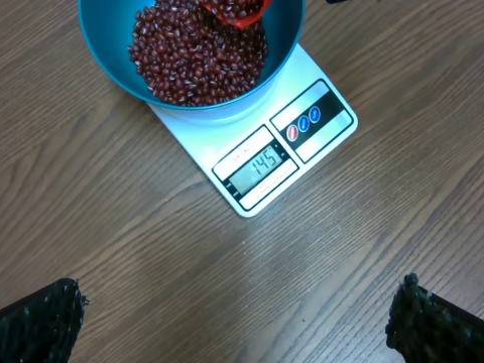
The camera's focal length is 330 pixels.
Needed: the hand-frame displacement taking the fingertips to the small dark red-brown beans at <191, 61>. Use cm.
Left 4.3 cm, then up 4.3 cm, then forward 22.1 cm
Determine if the end effector, advanced 12 cm along its pointing direction, would still be short of the flat white rectangular scale at <187, 136>. Write 1 for yes and 0 for no.
1
What direction, left or right, puts the gripper in line with the flat white rectangular scale at <187, 136>?
Left
